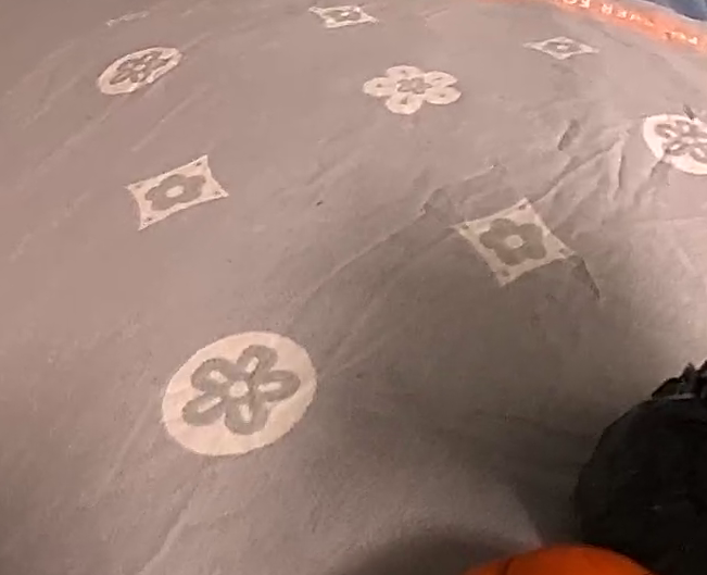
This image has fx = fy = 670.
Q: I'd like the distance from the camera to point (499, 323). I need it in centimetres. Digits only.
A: 20.6
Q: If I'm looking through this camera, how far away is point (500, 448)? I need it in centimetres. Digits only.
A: 16.9
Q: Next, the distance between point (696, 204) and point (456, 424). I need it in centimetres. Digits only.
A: 15.6
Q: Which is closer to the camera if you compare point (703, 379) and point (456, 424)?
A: point (703, 379)
